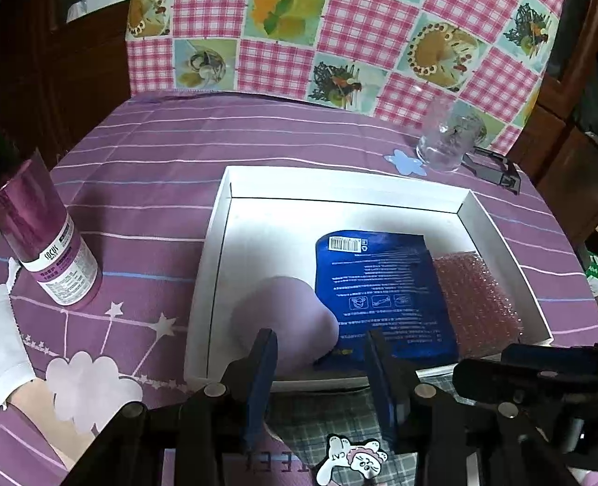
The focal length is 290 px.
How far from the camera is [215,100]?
0.455 m

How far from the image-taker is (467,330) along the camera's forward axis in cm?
17.8

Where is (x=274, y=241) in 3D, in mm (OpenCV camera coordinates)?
(-21, -2, 251)

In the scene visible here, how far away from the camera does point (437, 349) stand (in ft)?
0.548

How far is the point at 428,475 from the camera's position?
4.3 cm

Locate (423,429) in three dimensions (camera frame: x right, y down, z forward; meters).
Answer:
(0.035, 0.053, 0.063)

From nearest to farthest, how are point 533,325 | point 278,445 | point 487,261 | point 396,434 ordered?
point 396,434, point 278,445, point 533,325, point 487,261

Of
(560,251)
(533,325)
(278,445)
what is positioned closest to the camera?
(278,445)

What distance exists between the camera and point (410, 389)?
0.247ft

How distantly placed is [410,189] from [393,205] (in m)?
0.028

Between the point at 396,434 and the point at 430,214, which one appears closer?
the point at 396,434

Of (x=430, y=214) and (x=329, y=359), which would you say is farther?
(x=430, y=214)

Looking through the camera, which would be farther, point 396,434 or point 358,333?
point 358,333

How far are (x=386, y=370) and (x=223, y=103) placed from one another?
0.491 m

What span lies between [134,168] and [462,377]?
39.2 centimetres

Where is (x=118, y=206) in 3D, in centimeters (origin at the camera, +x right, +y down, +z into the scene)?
(-20.0, -4.3, 27.0)

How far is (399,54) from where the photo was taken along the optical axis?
0.355 meters

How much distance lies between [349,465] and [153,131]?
1.530 feet

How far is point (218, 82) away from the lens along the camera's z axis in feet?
1.466

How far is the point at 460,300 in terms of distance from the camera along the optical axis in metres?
0.199

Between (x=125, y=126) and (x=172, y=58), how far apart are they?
5.83 inches

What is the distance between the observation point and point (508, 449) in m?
0.043

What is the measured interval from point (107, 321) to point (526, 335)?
356mm
